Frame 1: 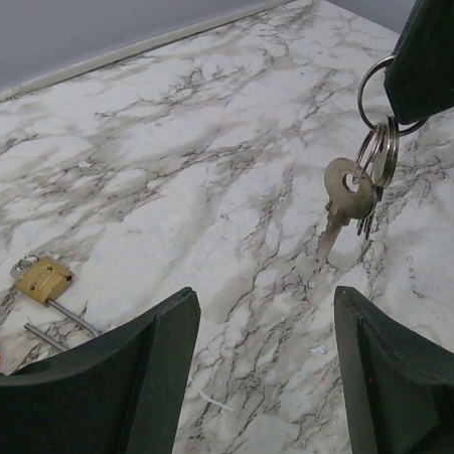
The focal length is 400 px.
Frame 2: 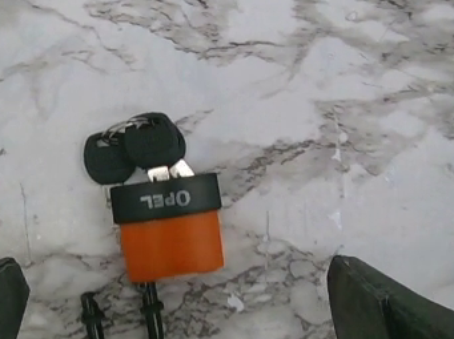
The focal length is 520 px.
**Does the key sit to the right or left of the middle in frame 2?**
left

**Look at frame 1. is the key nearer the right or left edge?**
right

